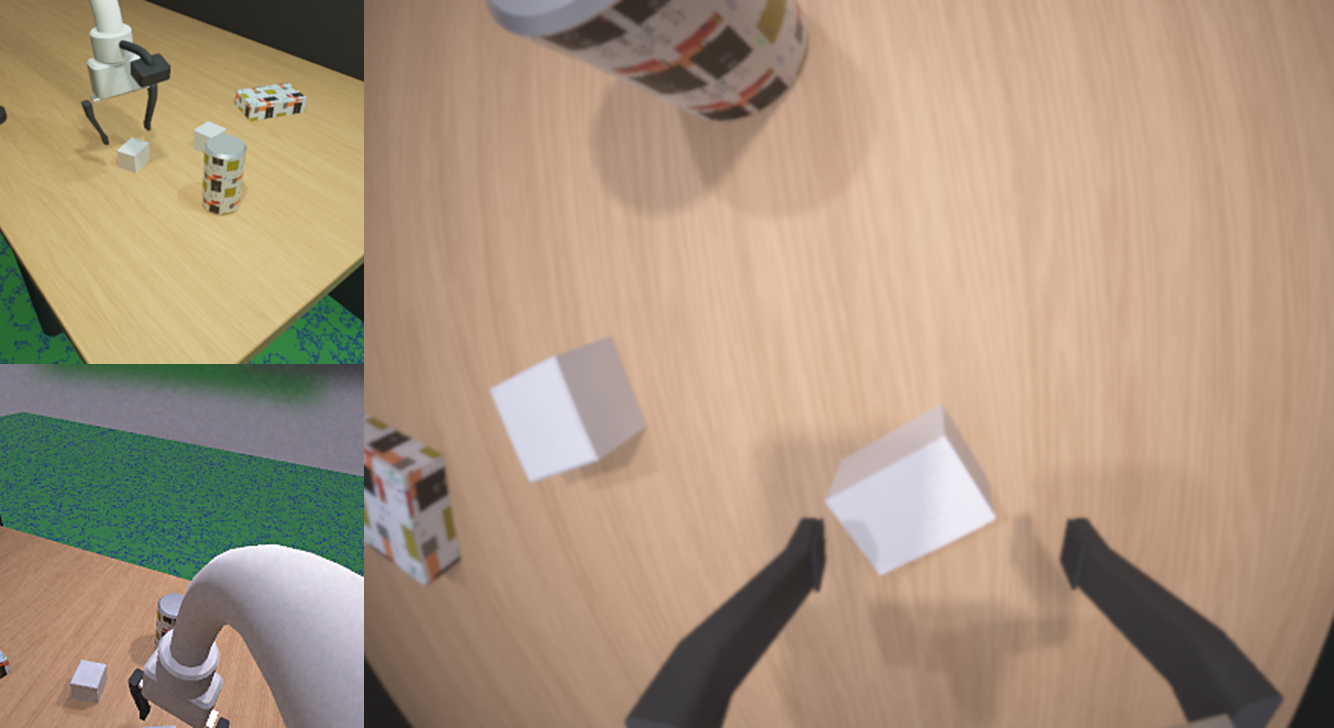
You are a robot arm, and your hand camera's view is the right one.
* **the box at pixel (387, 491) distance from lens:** 22 centimeters.
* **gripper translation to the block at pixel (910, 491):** 1 centimeter to the left, 0 centimeters up, 3 centimeters forward.
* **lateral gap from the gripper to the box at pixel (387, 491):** 33 centimeters to the left.
